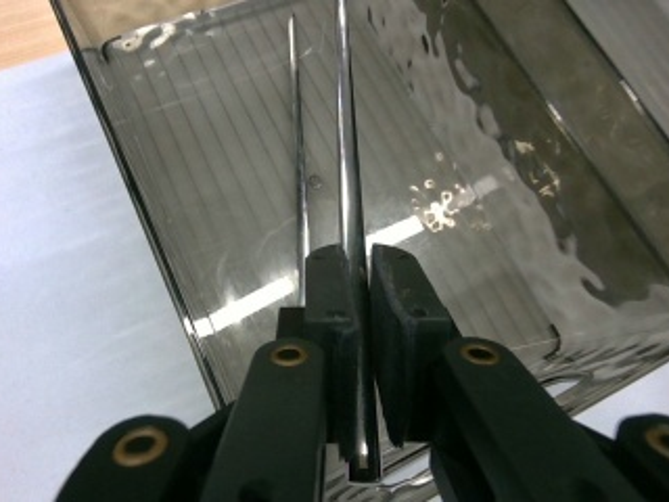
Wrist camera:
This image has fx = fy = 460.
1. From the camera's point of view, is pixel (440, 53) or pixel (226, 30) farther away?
pixel (226, 30)
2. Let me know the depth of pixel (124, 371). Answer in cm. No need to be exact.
20
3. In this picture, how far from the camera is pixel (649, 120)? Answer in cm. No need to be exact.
17
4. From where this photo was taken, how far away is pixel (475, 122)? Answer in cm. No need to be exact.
21
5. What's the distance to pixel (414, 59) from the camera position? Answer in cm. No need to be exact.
24
